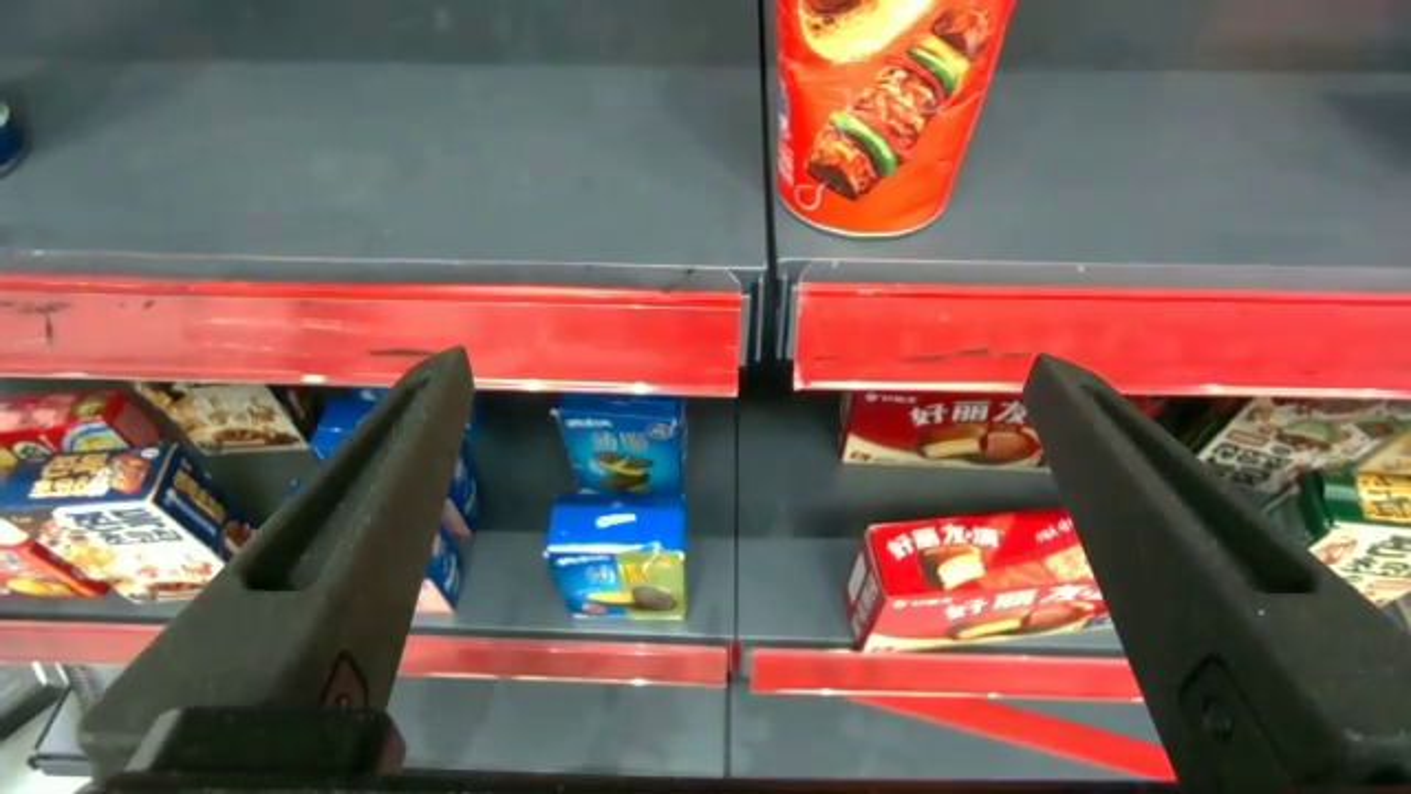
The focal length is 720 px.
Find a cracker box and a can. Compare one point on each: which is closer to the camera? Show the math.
Cracker box: pixel (977, 576), depth ≈ 50.1 cm
Can: pixel (885, 58), depth ≈ 21.5 cm
Depths: 21.5 < 50.1
Closer: can
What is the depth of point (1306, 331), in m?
0.253
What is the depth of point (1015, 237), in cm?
26.2
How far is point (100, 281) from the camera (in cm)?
26.5
